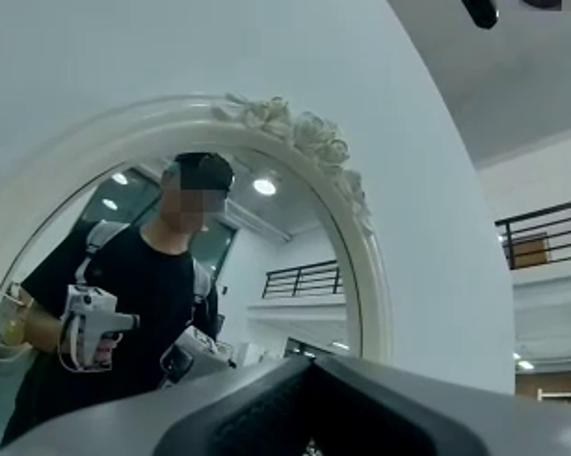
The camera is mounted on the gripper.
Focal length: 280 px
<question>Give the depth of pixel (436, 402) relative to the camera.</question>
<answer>About 6.5 centimeters.</answer>
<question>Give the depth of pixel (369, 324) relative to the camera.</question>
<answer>About 42.7 centimeters.</answer>
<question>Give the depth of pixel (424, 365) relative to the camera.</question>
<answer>About 51.1 centimeters.</answer>
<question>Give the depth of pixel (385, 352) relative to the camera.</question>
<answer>About 41.8 centimeters.</answer>
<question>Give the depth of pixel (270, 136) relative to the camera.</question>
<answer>About 36.0 centimeters.</answer>
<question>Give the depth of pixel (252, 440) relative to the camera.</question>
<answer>About 7.4 centimeters.</answer>
